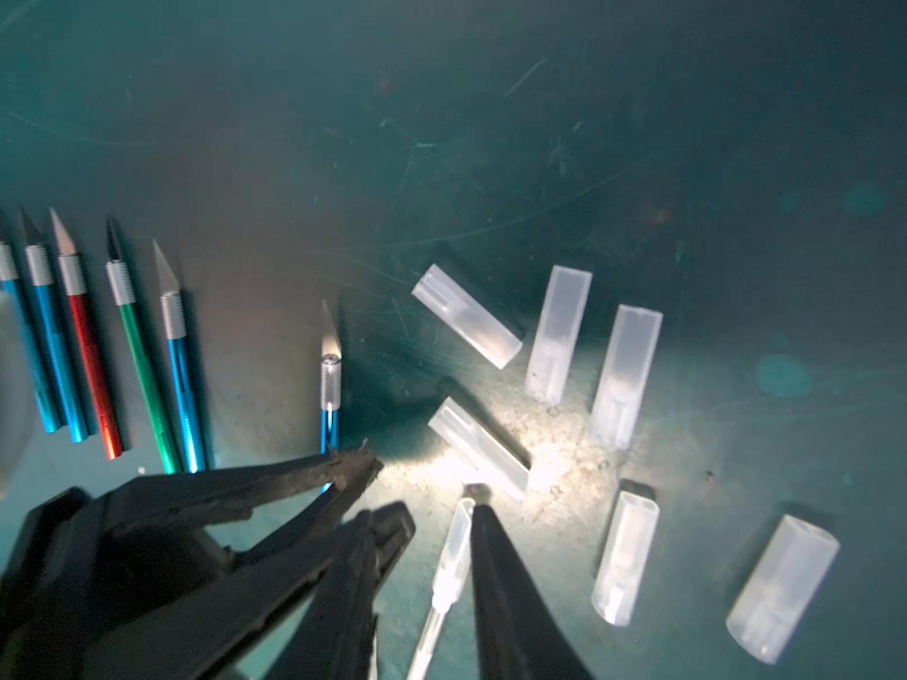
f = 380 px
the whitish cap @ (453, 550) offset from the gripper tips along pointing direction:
0.04 metres
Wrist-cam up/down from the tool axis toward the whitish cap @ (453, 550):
down
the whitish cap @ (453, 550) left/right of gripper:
right
